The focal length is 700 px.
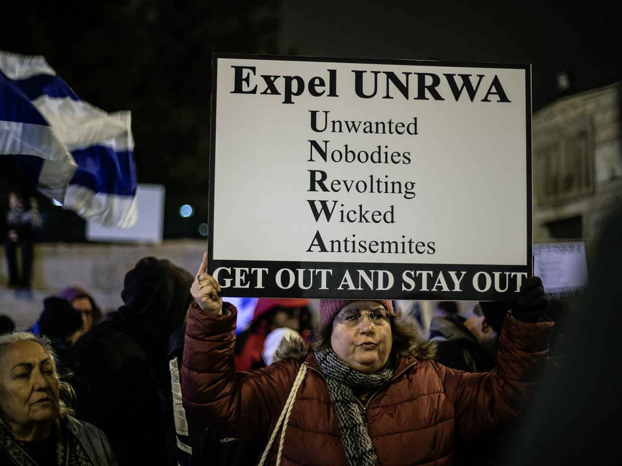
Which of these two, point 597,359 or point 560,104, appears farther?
point 560,104

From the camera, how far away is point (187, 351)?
2.70 m

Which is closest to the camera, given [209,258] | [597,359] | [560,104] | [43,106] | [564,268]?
[597,359]

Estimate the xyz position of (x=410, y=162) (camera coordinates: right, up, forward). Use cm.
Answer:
(42, 30, 298)

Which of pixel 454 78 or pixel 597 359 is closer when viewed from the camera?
pixel 597 359

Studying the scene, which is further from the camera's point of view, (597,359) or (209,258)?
(209,258)

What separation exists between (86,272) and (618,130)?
11436 mm

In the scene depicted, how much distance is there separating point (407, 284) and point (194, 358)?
0.92 meters

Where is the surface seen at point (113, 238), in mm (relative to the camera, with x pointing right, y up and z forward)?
(-3190, -94, 11212)

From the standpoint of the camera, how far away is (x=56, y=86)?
216 inches

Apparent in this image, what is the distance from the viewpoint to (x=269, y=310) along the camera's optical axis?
23.7 ft

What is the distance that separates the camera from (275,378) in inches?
117

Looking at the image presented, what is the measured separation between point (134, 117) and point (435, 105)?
1642cm

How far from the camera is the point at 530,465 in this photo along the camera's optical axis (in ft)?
4.10

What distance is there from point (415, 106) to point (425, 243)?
593mm

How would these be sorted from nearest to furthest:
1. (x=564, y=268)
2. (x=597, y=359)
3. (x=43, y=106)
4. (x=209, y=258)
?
(x=597, y=359)
(x=209, y=258)
(x=564, y=268)
(x=43, y=106)

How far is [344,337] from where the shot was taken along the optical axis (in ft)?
9.93

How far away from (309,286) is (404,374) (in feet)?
1.93

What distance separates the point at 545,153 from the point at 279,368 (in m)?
10.8

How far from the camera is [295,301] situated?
7.63 meters

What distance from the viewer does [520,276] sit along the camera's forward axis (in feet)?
9.72

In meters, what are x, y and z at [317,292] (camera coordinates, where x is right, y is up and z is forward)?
(0.02, -0.24, 2.85)

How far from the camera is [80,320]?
5.36 meters
